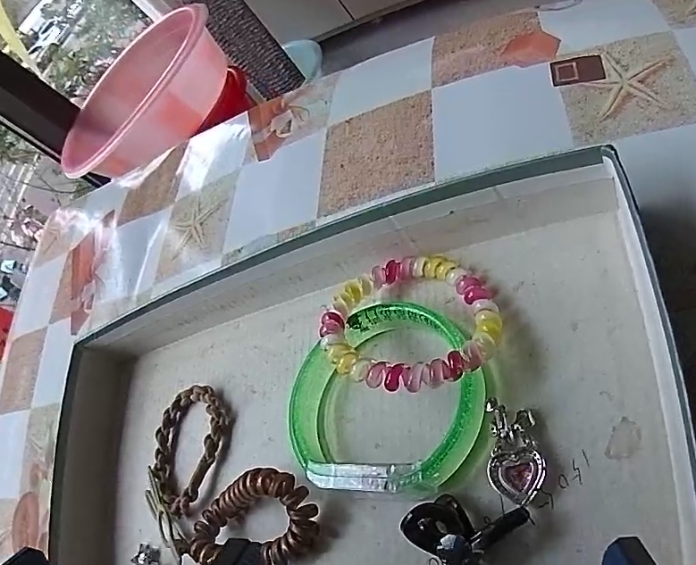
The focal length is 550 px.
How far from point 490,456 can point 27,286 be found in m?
0.44

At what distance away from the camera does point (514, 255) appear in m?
0.20

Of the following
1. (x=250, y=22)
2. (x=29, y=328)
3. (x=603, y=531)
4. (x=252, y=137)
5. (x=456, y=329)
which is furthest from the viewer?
(x=250, y=22)

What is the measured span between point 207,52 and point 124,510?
83.0 cm

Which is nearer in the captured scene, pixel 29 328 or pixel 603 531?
pixel 603 531

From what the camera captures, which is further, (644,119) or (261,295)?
(261,295)

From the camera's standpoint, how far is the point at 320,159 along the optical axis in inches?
11.74

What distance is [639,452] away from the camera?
0.476ft

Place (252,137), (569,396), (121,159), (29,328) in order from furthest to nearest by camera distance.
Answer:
(121,159) > (29,328) > (252,137) > (569,396)

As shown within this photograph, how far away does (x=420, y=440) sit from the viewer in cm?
18.6

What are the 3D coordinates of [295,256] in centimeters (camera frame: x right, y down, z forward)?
(-2.2, -1.1, 23.0)

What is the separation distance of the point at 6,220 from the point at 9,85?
3359mm

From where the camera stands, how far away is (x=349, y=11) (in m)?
1.31

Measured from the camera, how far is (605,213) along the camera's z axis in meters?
0.19

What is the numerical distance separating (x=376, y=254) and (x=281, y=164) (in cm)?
11.8

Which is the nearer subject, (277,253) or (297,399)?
(297,399)

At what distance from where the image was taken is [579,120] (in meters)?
0.22

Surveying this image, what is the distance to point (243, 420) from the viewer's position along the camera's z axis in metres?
0.24

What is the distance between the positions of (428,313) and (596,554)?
0.10m

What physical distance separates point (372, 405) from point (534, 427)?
6.3 centimetres

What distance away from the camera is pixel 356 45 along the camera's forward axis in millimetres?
1358

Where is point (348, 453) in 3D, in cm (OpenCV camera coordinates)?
(-0.1, 6.4, 19.9)

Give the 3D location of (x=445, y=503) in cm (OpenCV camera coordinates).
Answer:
(2.9, 6.7, 15.6)
